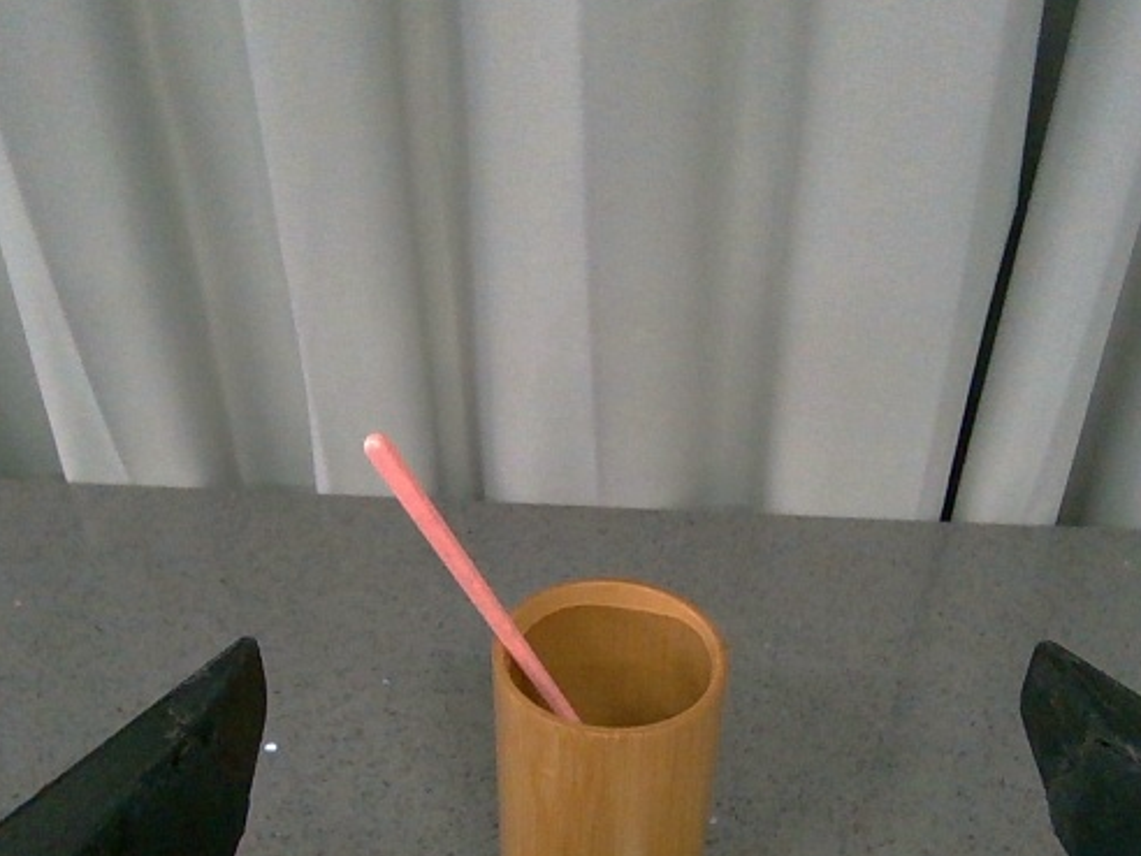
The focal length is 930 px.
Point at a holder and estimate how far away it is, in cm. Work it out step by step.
Position in the image: (608, 810)
Opposite edges: (497, 778), (713, 778)
Size in pixels = 713 - 497 = 216 px
Physical size ~ 7.6 cm
Distance = focal length * physical size / size in pixels = 930 * 7.6 / 216 = 32.7 cm
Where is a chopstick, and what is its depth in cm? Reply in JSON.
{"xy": [469, 576], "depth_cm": 30.8}
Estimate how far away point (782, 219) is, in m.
0.555
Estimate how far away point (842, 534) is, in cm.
61.5
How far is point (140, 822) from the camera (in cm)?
7.5
